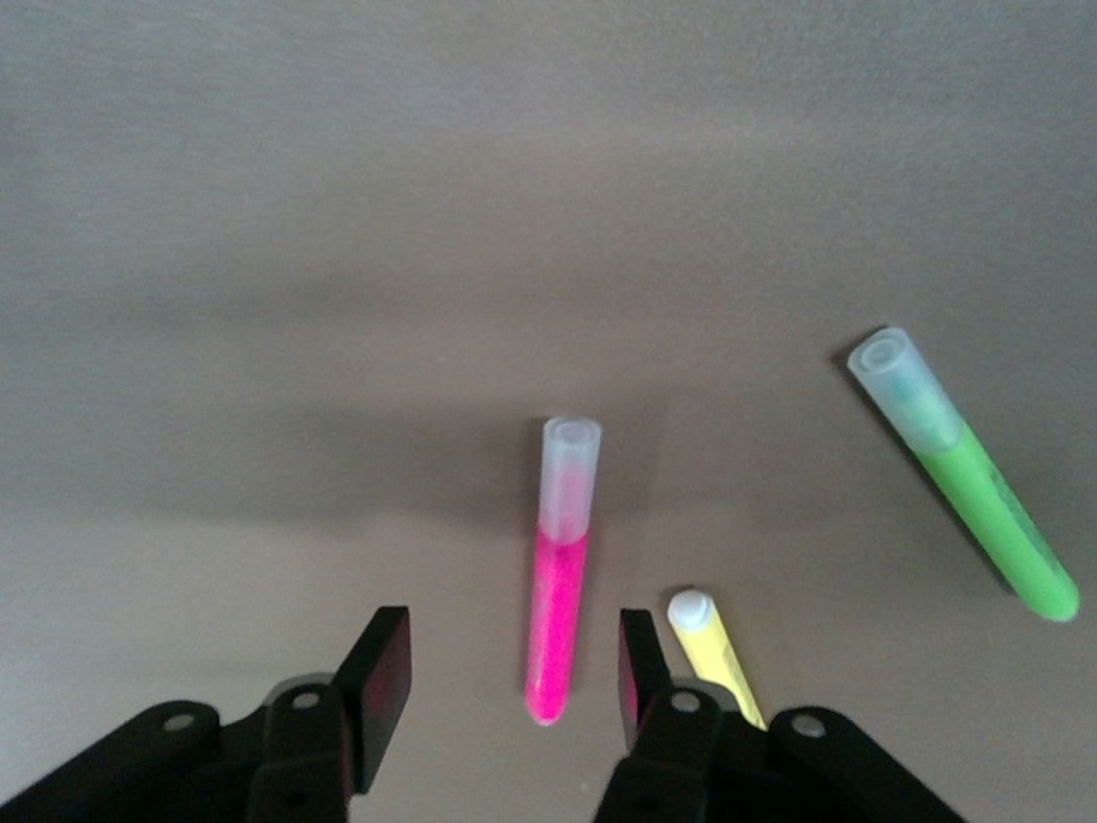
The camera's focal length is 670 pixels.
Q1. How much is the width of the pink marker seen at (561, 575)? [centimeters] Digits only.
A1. 1.5

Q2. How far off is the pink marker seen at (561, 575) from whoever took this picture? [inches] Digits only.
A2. 8.1

